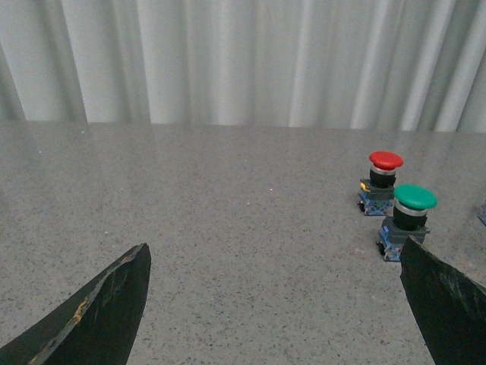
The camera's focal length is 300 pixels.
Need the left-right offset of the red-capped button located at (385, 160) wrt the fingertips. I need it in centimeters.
16.0 centimeters right
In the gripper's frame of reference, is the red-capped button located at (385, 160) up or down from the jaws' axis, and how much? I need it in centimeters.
8.1 centimeters down
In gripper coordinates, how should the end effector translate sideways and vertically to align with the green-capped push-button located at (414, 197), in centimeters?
15.3 centimeters right and 8.1 centimeters down
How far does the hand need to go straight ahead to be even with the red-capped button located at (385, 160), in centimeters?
24.7 centimeters
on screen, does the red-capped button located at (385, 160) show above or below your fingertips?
above
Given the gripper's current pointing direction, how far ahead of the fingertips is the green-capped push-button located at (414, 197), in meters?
0.163 meters
